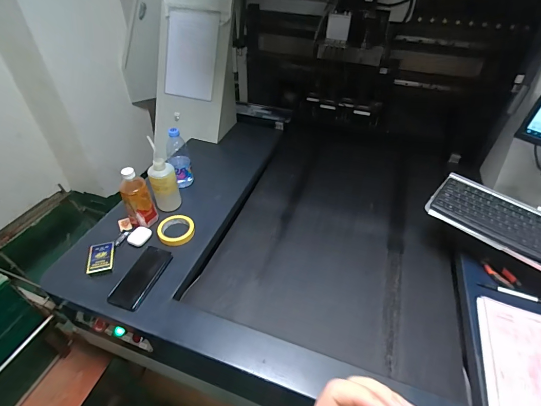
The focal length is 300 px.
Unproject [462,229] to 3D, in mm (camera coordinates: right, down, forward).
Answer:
(481, 68, 759)

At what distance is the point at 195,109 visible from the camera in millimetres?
1217

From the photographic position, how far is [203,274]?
0.813 m

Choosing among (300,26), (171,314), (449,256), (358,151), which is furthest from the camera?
(300,26)

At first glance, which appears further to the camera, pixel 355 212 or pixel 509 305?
pixel 355 212

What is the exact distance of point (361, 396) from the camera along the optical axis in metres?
0.220

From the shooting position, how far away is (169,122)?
119.5cm

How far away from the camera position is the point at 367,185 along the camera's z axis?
3.544ft

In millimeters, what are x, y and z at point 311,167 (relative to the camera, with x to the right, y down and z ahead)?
(152, -133, 1140)

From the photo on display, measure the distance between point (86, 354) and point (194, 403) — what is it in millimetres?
685

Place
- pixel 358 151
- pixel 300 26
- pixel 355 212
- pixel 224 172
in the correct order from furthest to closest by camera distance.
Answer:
1. pixel 300 26
2. pixel 358 151
3. pixel 224 172
4. pixel 355 212

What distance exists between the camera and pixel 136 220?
2.847 feet

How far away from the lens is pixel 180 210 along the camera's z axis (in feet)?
3.053

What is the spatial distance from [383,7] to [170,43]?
0.820m

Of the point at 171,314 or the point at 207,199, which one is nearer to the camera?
the point at 171,314

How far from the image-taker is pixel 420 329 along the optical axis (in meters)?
0.711

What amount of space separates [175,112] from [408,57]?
3.193ft

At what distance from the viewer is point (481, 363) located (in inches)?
24.36

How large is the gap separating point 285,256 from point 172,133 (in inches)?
19.25

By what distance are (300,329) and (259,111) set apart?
1.050m

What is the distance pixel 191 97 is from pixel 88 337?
3.000 ft

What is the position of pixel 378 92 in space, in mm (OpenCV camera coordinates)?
(440, -448, 1232)
